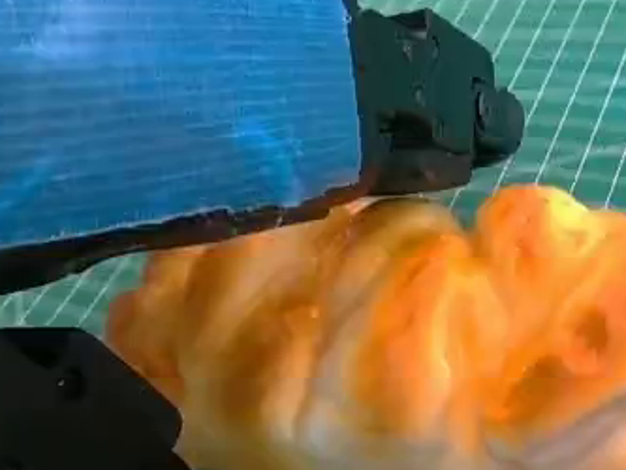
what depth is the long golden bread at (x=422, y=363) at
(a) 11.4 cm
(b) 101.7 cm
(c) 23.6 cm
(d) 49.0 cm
a

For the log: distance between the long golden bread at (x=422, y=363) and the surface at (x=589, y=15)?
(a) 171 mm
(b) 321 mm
a

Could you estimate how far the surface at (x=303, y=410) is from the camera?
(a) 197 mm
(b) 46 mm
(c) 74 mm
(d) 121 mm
d

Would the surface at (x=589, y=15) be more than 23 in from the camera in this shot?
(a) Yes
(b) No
b

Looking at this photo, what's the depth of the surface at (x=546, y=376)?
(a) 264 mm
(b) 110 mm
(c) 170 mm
b

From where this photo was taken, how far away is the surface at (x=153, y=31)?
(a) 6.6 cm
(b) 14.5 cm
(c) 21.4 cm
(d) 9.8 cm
a

